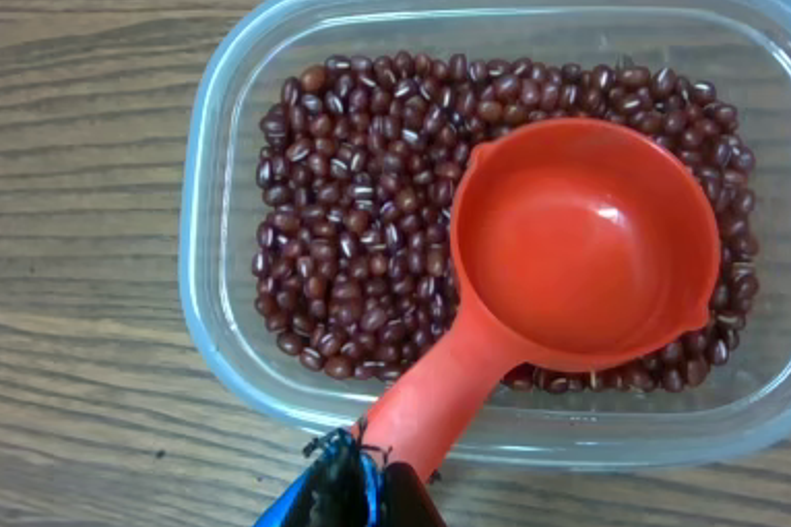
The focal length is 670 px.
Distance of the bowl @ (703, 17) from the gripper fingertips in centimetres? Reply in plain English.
I'd put it at 13.7 cm.
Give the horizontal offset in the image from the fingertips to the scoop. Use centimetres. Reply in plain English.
Looks like 4.8 cm to the right.
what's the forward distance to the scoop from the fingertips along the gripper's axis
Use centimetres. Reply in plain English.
Something like 7.6 cm.
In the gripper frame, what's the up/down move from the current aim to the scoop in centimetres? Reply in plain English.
Approximately 0.8 cm up.
